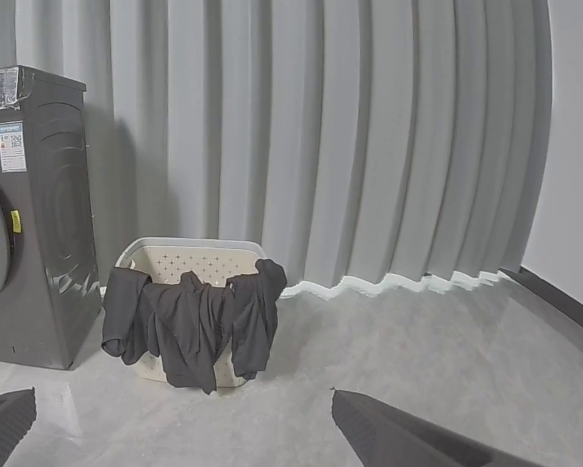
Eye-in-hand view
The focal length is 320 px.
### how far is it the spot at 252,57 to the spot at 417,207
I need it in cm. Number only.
98

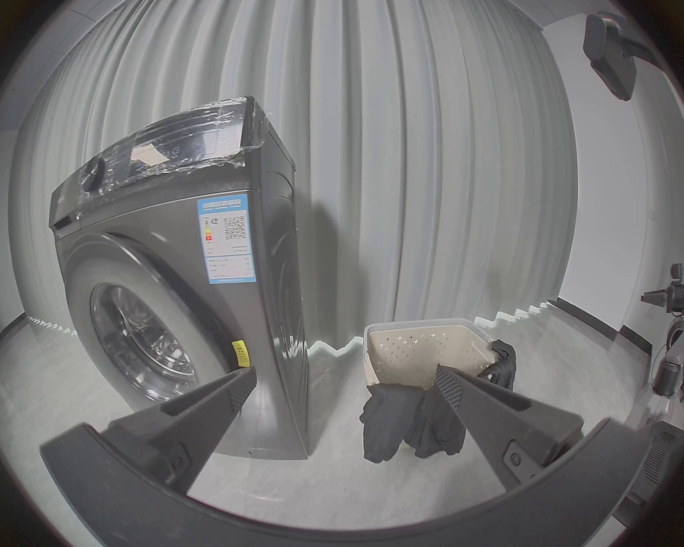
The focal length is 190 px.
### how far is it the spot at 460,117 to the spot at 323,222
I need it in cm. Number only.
85

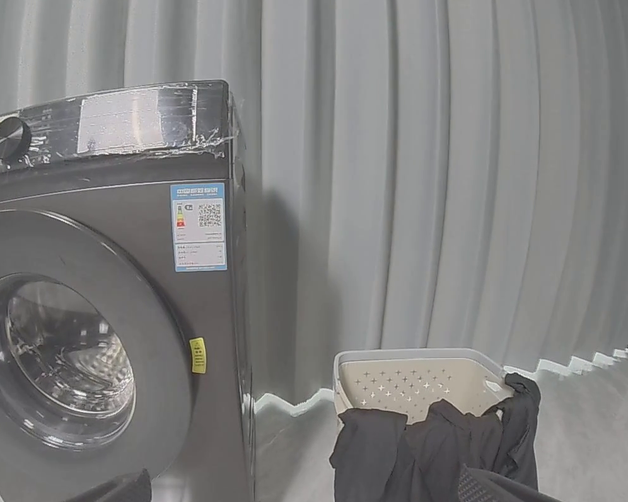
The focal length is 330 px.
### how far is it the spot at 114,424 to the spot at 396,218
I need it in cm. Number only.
97

